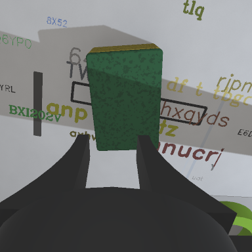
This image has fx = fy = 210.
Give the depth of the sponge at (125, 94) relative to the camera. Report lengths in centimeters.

Around 17.2 centimeters.

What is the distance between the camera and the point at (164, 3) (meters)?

Roughly 0.177 meters from the viewpoint.

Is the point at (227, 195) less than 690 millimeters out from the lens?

yep

